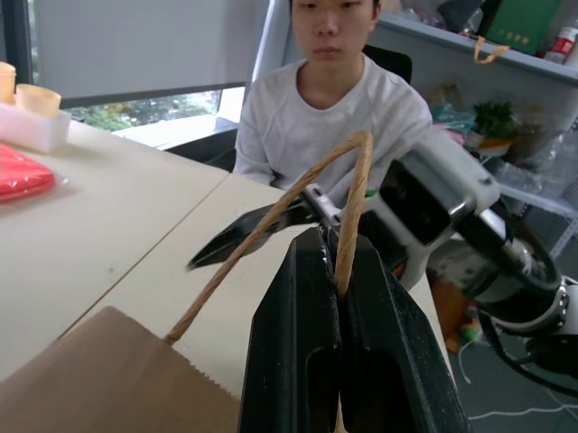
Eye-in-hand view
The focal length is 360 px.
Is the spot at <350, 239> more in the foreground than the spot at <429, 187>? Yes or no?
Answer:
Yes
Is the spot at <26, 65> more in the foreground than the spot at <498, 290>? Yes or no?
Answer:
No
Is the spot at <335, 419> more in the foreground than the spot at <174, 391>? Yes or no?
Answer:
Yes
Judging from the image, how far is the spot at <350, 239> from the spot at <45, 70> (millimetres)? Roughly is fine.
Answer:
1023 mm
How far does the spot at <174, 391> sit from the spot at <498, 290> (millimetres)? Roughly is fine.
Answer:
259 mm
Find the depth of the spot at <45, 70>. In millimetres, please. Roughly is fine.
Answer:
832 mm
